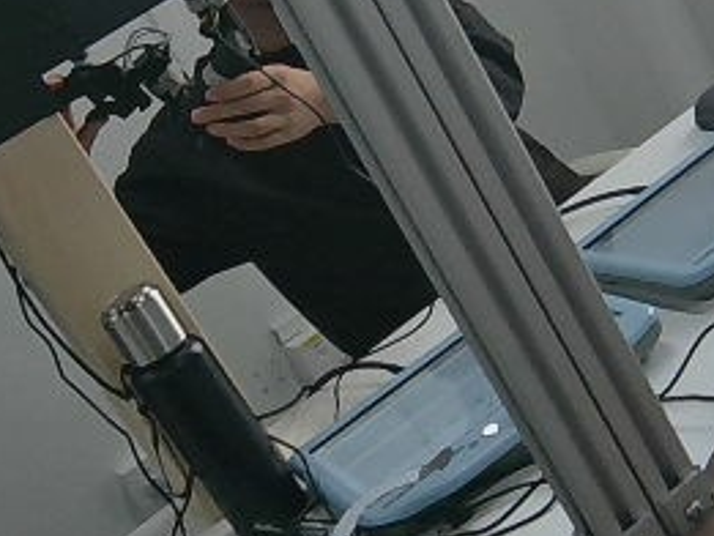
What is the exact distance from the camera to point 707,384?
94.3 cm

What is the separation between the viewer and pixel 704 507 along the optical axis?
629mm

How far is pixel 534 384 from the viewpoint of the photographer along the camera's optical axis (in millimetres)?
586

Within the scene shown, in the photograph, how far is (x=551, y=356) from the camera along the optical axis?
0.586 m

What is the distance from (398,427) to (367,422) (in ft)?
0.163

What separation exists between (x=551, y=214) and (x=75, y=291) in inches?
24.39

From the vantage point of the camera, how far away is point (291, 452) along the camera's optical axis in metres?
1.160

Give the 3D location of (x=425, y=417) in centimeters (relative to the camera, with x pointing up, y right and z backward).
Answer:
(-12.7, 5.8, -108.4)

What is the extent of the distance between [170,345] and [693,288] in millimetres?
438

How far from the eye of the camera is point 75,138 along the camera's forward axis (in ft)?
3.625

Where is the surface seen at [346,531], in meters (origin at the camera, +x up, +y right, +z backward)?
(-0.191, -0.008, -0.917)

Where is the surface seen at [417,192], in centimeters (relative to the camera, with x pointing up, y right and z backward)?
(3.3, 2.6, -55.5)

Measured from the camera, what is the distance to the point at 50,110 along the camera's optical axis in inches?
42.73

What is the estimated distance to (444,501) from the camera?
3.156 ft

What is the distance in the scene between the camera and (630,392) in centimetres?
60.6
